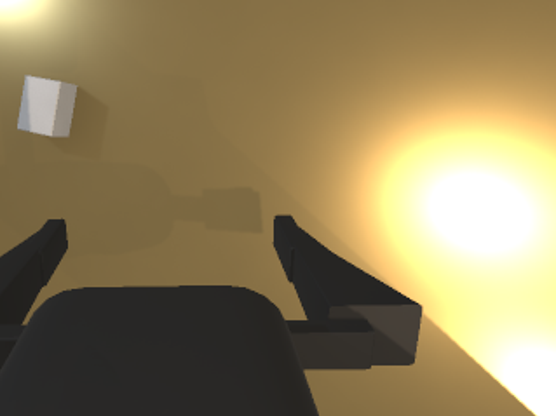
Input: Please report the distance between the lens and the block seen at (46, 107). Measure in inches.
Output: 7.5
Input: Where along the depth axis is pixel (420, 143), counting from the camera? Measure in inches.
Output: 8.5
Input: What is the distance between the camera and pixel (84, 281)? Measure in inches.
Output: 9.1
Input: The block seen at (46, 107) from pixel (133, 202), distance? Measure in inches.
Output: 3.0
